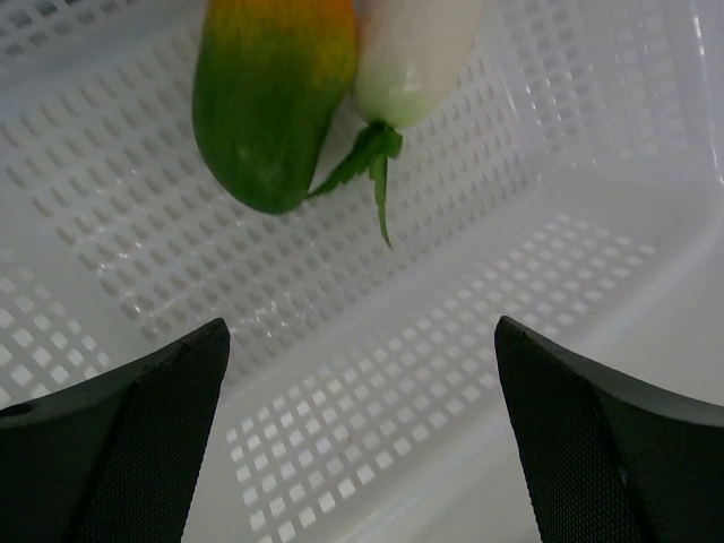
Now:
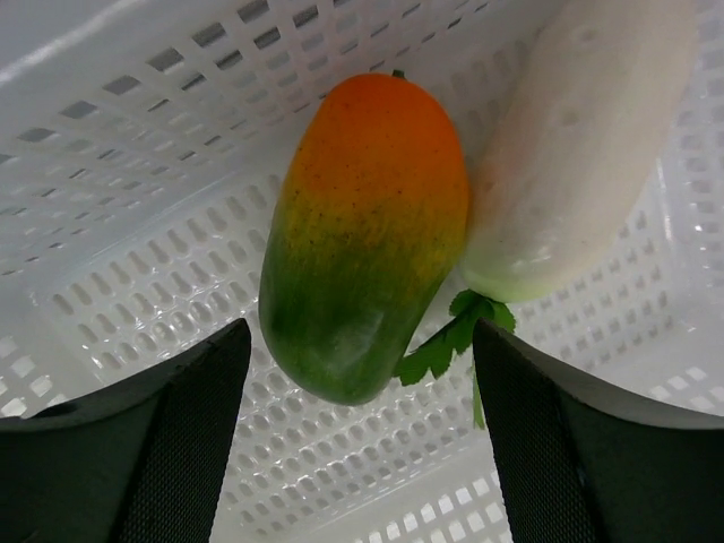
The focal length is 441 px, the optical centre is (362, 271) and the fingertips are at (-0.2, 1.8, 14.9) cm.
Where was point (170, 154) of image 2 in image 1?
out of view
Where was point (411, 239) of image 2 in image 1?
[314, 27]
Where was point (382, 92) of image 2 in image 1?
out of view
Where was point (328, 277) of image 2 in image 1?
[252, 59]
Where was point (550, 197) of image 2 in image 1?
[414, 14]
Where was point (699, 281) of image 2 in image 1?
[538, 137]
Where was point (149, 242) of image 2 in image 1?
[82, 89]
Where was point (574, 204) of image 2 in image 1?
[431, 23]
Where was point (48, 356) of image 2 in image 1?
out of view
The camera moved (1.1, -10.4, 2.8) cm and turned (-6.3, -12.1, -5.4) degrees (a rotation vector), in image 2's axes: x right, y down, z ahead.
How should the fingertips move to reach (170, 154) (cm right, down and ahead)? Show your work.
Match in image 1: out of view, so can't triangulate
Depth by eye ~ 13.4 cm
Right of the camera = (x - centre x) * depth / focal length = (170 - 362) * 13.4 / 441 = -5.8 cm
Down from the camera = (y - centre y) * depth / focal length = (154 - 271) * 13.4 / 441 = -3.6 cm
Offset = (right, down, depth) - fingertips = (-5.8, -3.6, 13.4) - (-0.2, 1.8, 14.9) = (-5.6, -5.4, -1.5) cm
Is that point where the fingertips would close? no
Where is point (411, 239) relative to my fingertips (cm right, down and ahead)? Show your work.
Match in image 1: (314, 27)
Lens distortion: small
With the camera's turn undone = (314, 27) rotated by (6.3, 12.1, 5.4) degrees = (435, -41)
Shift in y = -41 - 239 = -280 px
Pixels from centre = -41 - 271 = -312 px
Depth = (focal length * move down - pixels from centre * move ahead) / shift = (441 * (-10.4) - (-312) * 2.8) / (-280) = (-4586.4 - (-873.6)) / (-280) = -3712.8 / (-280) = 13.3 cm
Right of the camera = (x - centre x) * depth / focal length = (411 - 362) * 13.3 / 441 = 1.5 cm
Down from the camera = (y - centre y) * depth / focal length = (239 - 271) * 13.3 / 441 = -1.0 cm
Offset = (right, down, depth) - fingertips = (1.5, -1.0, 13.3) - (-0.2, 1.8, 14.9) = (1.7, -2.8, -1.6) cm
Is that point where the fingertips would close? no
